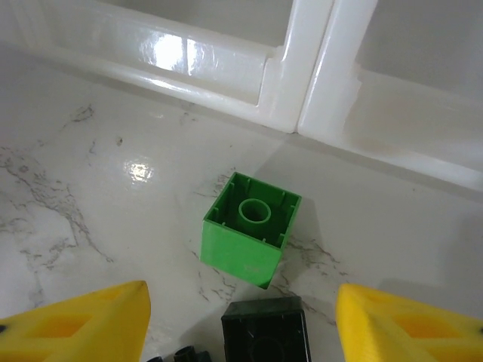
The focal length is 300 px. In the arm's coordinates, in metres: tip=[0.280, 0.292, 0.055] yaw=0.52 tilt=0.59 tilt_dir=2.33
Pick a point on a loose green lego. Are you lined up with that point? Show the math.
Loose green lego: at (251, 228)
Spot straight below the gripper: (253, 282)
Offset right in the image ≈ 0.001 m
Offset up in the image ≈ 0.021 m
Image right, in the arm's axes = (cos(yaw), sin(yaw)) = (cos(0.52), sin(0.52)) = (0.868, 0.497)
Image up, in the arm's axes = (-sin(yaw), cos(yaw)) = (-0.497, 0.868)
Move = offset right · image right + offset up · image up = 0.001 · (0.868, 0.497) + 0.021 · (-0.497, 0.868) = (-0.010, 0.019) m
New position = tip + move = (0.280, 0.292) + (-0.010, 0.019) = (0.270, 0.311) m
Distance to move = √((-0.010)² + 0.019²) = 0.021 m
Lined up (within 0.02 m)? 0.021 ≥ 0.02, so no
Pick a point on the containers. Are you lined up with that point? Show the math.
Containers: at (300, 72)
Spot straight below the gripper: (253, 282)
Offset right in the image ≈ 0.019 m
Offset up in the image ≈ 0.072 m
Image right, in the arm's axes = (cos(yaw), sin(yaw)) = (cos(0.52), sin(0.52)) = (0.868, 0.497)
Image up, in the arm's axes = (-sin(yaw), cos(yaw)) = (-0.497, 0.868)
Move = offset right · image right + offset up · image up = 0.019 · (0.868, 0.497) + 0.072 · (-0.497, 0.868) = (-0.019, 0.072) m
New position = tip + move = (0.280, 0.292) + (-0.019, 0.072) = (0.261, 0.364) m
Distance to move = √((-0.019)² + 0.072²) = 0.074 m
Lined up (within 0.02 m)? 0.074 ≥ 0.02, so no
